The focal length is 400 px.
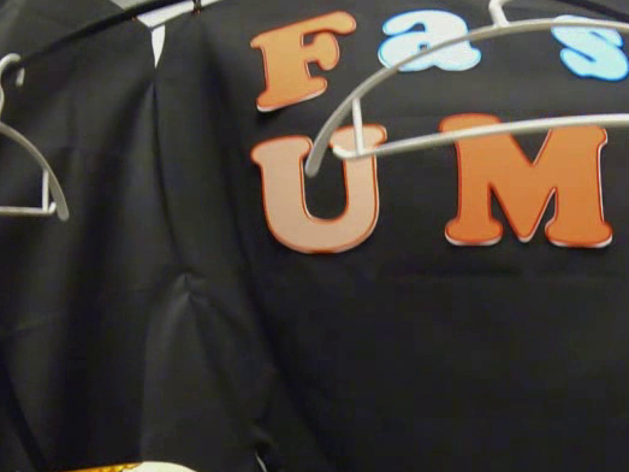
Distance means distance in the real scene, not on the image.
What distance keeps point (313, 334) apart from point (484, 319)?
396 millimetres

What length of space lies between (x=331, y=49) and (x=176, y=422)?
111.9cm

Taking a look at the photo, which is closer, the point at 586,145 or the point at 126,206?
the point at 586,145

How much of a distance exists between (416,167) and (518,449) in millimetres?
772

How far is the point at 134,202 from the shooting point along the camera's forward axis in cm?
90.9

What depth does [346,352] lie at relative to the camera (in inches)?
33.20

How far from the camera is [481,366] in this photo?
71.8cm

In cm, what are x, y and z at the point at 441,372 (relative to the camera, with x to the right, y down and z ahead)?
(27.8, 33.1, 75.2)

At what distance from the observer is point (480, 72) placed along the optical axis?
747mm

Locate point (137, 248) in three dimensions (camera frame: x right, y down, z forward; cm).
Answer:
(-43.6, 1.5, 88.4)

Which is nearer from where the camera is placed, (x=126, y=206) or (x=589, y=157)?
(x=589, y=157)

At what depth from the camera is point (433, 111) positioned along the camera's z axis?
78.4cm

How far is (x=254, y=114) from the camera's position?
0.97 m

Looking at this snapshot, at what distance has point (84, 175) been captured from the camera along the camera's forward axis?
0.82 m

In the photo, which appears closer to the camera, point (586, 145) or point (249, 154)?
point (586, 145)

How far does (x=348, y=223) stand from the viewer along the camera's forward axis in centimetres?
85.6

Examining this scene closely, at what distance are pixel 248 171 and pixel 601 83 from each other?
0.90 metres

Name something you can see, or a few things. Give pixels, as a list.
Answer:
- bare white hanger [549,83]
